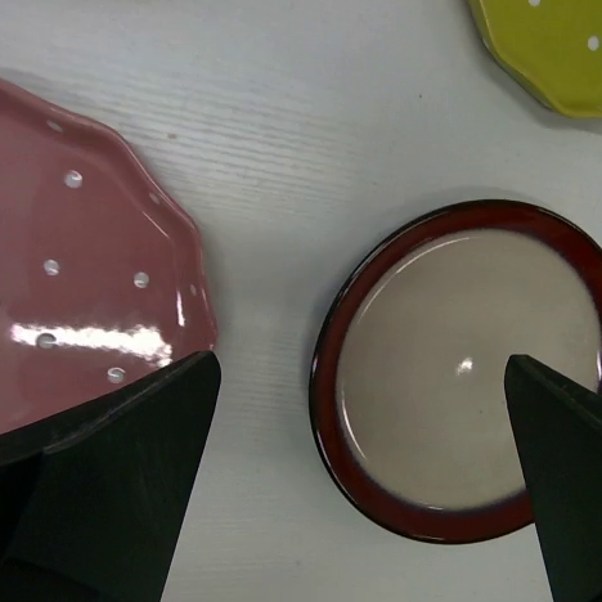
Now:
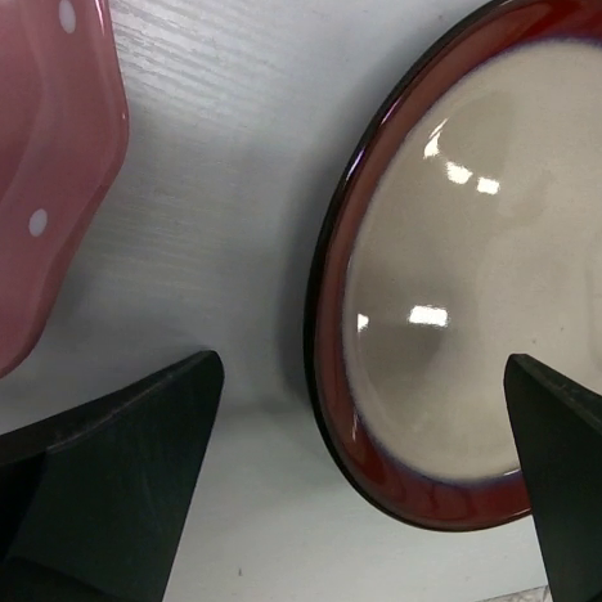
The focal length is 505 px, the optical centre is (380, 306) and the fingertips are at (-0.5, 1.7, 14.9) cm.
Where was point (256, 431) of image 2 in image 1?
[287, 466]
